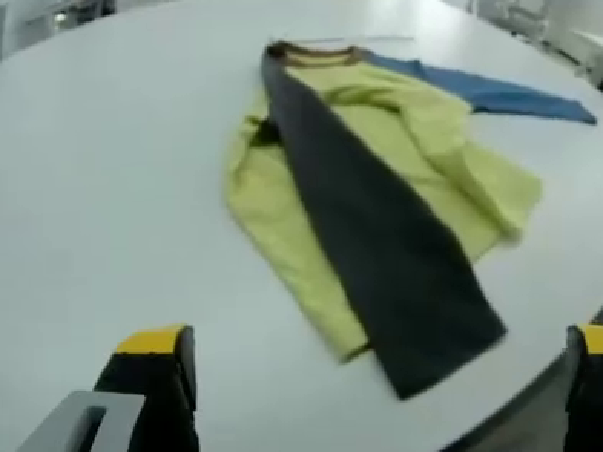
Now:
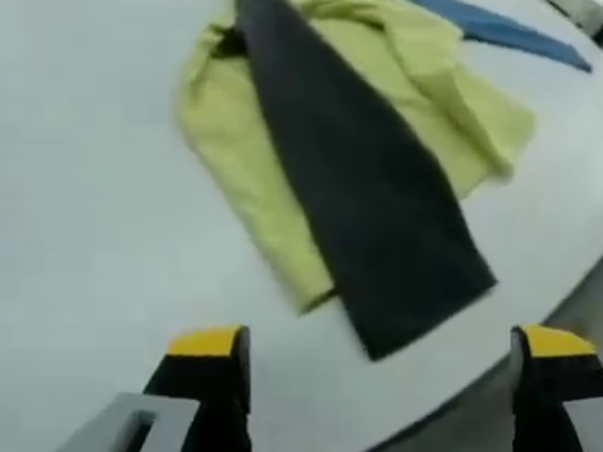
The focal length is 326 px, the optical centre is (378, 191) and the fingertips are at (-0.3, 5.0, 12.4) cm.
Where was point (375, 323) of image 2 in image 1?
[403, 370]
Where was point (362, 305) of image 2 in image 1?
[392, 356]
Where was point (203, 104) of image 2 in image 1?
[245, 189]
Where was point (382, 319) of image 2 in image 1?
[409, 367]
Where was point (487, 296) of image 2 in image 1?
[499, 344]
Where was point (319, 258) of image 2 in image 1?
[355, 318]
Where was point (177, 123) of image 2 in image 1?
[224, 204]
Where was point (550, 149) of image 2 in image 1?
[557, 207]
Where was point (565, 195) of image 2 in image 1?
[572, 249]
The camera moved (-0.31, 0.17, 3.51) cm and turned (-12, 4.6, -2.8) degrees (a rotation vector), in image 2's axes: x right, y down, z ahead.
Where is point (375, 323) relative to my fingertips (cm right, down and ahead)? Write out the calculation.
Match in image 1: (403, 370)
Lens distortion: too large to triangulate
Depth ≈ 15.0 cm
Right of the camera ≈ -0.1 cm
Down from the camera ≈ 6.4 cm
Offset = (right, down, depth) - fingertips = (-0.1, 6.4, 15.0) - (-0.3, 5.0, 12.4) = (0.2, 1.4, 2.6) cm
Between the fingers? no
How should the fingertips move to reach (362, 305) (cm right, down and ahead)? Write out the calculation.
Match in image 1: (392, 356)
Lens distortion: too large to triangulate
Depth ≈ 15.3 cm
Right of the camera ≈ -0.7 cm
Down from the camera ≈ 5.6 cm
Offset = (right, down, depth) - fingertips = (-0.7, 5.6, 15.3) - (-0.3, 5.0, 12.4) = (-0.4, 0.6, 2.9) cm
Between the fingers? no
